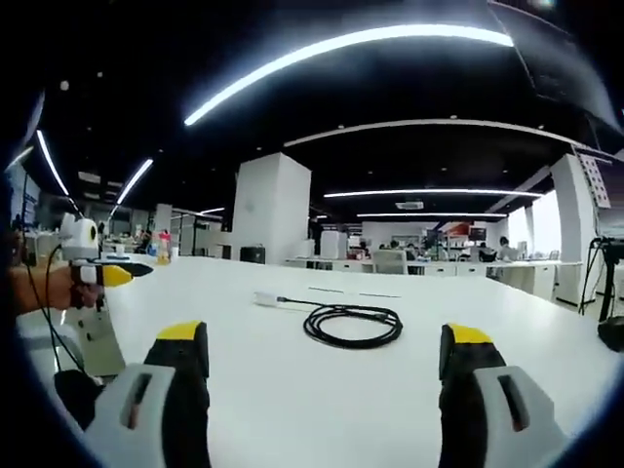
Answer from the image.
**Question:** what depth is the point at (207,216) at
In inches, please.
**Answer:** about 235.3 in

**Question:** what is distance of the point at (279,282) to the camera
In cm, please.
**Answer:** about 76.1 cm

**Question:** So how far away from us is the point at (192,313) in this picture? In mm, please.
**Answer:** about 301 mm

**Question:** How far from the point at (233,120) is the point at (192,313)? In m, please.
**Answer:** about 3.190 m

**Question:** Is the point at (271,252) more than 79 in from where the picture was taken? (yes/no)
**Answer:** yes

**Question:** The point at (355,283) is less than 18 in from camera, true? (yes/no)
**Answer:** no

